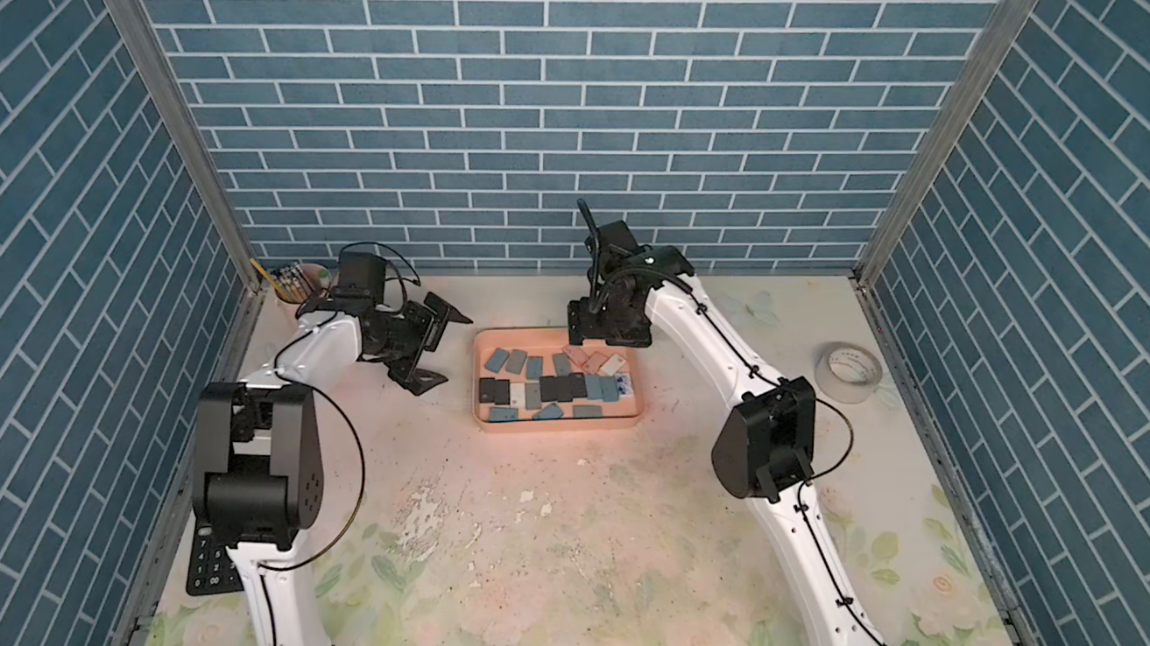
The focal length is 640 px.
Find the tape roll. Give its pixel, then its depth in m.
(847, 372), 1.100 m
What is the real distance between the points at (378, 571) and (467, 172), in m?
0.647
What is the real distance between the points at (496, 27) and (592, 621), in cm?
81.9
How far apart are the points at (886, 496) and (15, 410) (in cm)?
112.2
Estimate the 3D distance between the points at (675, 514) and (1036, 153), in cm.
69.0
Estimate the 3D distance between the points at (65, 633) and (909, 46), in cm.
136.4
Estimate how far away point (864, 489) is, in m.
0.957
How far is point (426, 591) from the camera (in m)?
0.861
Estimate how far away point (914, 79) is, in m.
0.976
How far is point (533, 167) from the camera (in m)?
1.090
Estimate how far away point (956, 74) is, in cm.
96.7
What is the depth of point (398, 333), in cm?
85.8
